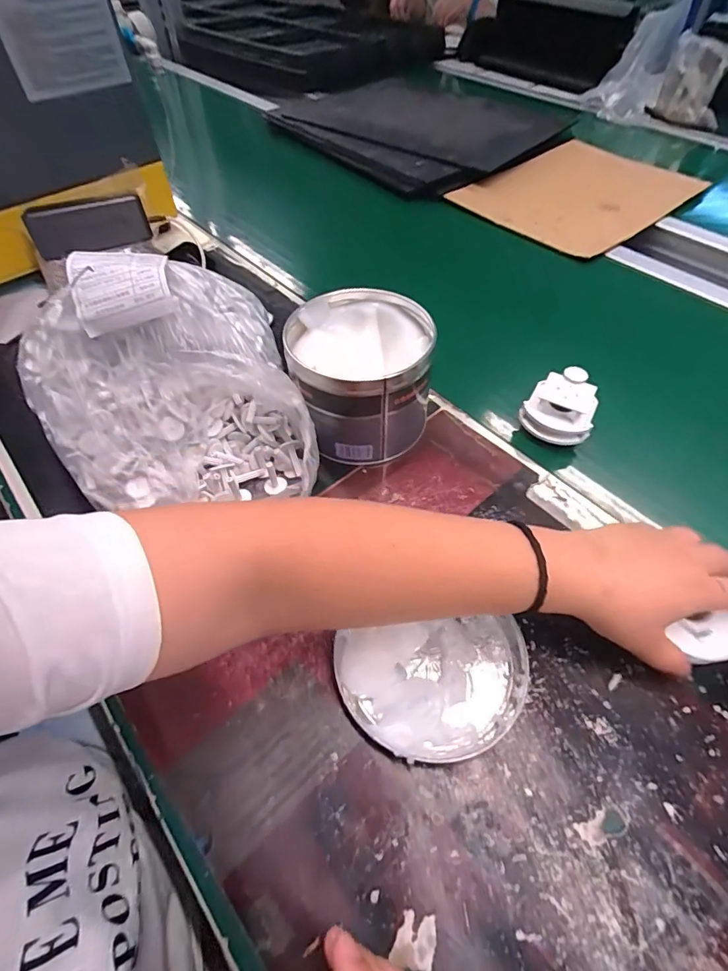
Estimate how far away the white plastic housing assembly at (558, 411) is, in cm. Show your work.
Edges: (569, 366), (569, 446)
Physical span across the view ≈ 7.7 cm
Span in pixels = 446 - 366 = 80 px
Focal length ≈ 470 px
Distance = focal length · physical span / span in pixels = 470 · 7.7 / 80 = 45.2 cm
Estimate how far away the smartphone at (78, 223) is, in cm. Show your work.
Edges: (29, 236), (147, 217)
Physical span across the view ≈ 14.3 cm
Span in pixels = √((147 - 29)² + (236 - 217)²) = 120 px
Distance = focal length · physical span / span in pixels = 470 · 14.3 / 120 = 56.0 cm
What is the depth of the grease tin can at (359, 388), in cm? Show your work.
Edges: (358, 288), (358, 466)
Physical span across the view ≈ 16.6 cm
Span in pixels = 466 - 288 = 178 px
Distance = focal length · physical span / span in pixels = 470 · 16.6 / 178 = 43.8 cm
